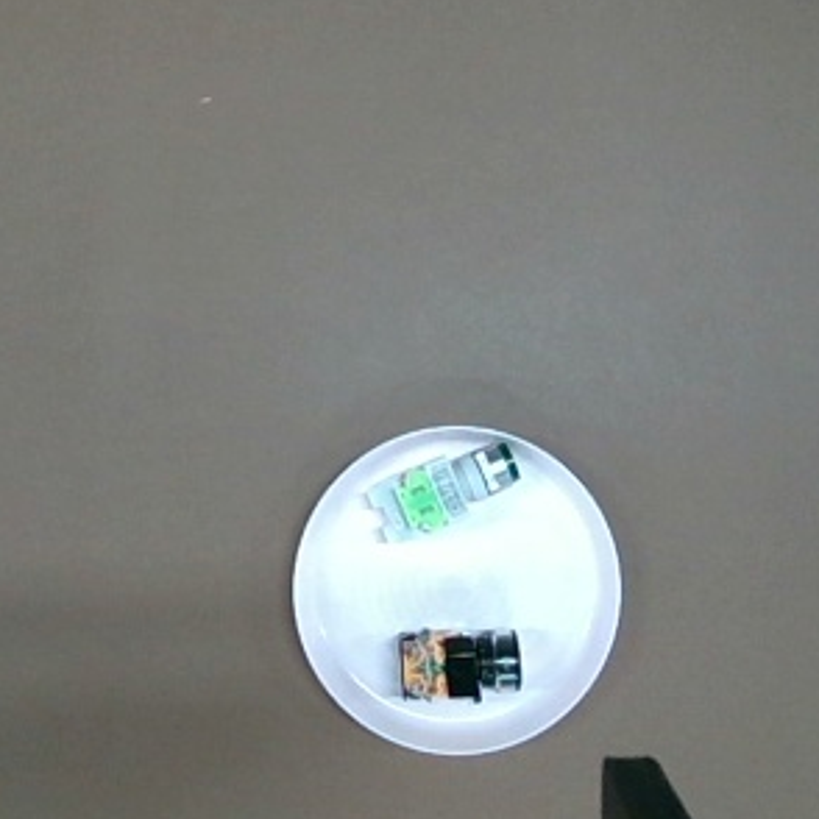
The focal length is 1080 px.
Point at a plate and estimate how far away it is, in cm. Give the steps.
Location: (530, 566)
Opposite edges: (293, 590), (619, 590)
Apparent size = 619 - 293 = 326 px
Physical size: about 18.4 cm
Distance = focal length * physical size / apparent size = 1080 * 18.4 / 326 = 61.0 cm
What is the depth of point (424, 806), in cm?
61.7
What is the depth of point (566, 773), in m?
0.62
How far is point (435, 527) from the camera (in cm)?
59.7
